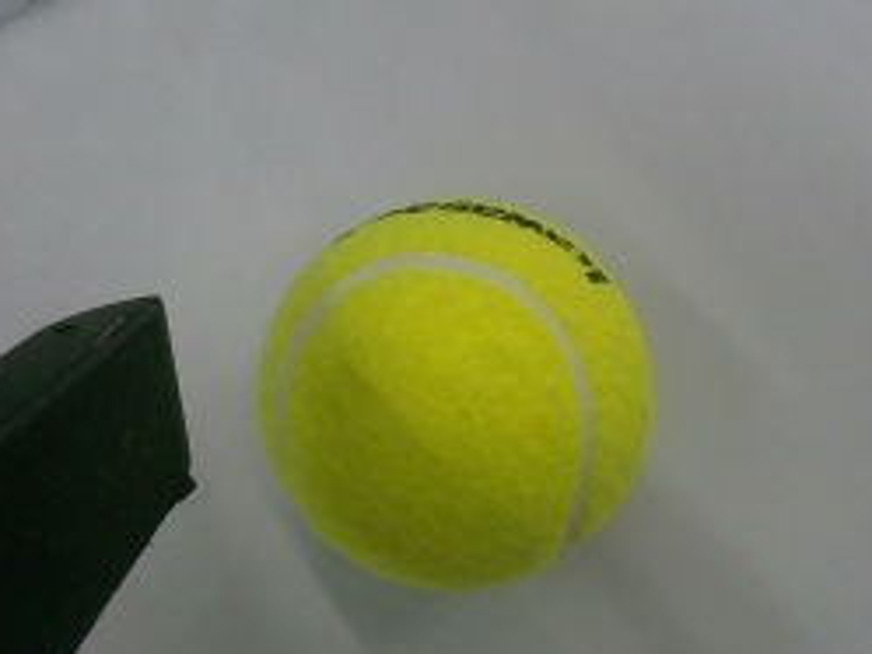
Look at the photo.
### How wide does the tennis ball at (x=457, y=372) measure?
About 6 cm across.

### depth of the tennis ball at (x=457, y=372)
10 cm or so.

